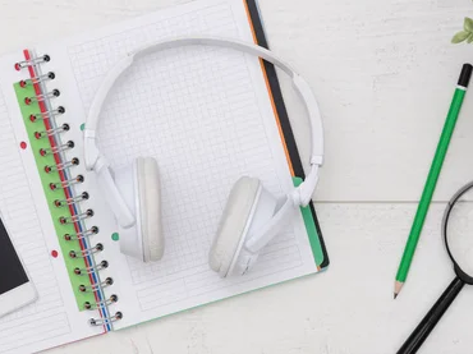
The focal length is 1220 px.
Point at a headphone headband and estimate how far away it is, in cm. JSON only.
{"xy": [212, 42], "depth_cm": 86.0}
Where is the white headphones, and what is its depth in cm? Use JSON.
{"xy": [243, 198], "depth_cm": 82.6}
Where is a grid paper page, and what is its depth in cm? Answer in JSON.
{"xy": [191, 148], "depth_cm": 87.2}
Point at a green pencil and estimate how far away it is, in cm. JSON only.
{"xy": [432, 179], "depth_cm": 86.2}
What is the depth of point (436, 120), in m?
0.870
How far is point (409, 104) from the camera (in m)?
0.870
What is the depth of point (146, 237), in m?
0.823
